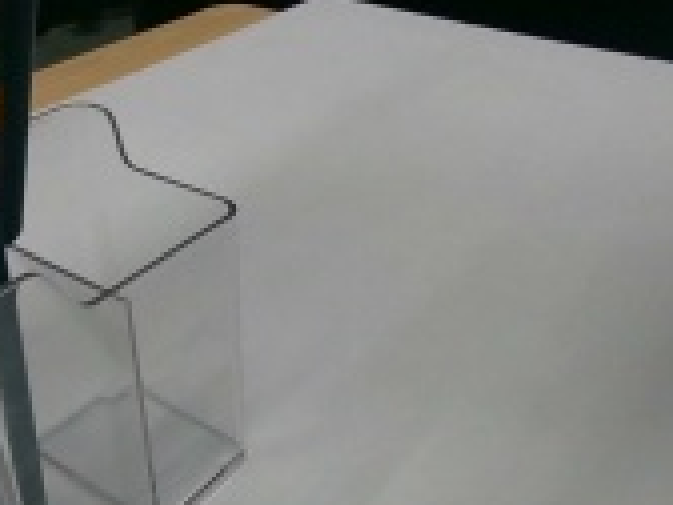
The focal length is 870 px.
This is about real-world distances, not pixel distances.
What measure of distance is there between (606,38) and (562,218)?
0.662 meters

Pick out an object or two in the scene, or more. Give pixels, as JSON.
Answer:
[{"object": "clear compartmented organizer", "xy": [166, 342]}]

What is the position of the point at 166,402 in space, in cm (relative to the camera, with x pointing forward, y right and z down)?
(22.1, -4.4, 3.9)

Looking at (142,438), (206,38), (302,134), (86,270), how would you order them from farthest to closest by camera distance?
(206,38), (302,134), (86,270), (142,438)

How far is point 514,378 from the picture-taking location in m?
0.305

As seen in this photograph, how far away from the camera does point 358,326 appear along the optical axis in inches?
12.98

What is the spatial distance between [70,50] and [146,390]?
8.588 ft

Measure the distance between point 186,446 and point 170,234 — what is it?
59 mm

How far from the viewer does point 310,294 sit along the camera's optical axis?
34.9 centimetres

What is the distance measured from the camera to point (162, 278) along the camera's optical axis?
0.668 ft

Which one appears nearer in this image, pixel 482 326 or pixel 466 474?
pixel 466 474

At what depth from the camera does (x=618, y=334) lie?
33.0 cm

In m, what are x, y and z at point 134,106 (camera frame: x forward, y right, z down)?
(0.513, -0.119, -0.085)

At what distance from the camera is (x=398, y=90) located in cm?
53.6

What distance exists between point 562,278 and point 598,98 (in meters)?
0.203

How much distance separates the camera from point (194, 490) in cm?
24.7

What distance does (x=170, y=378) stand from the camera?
0.219 metres

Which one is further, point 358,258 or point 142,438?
point 358,258
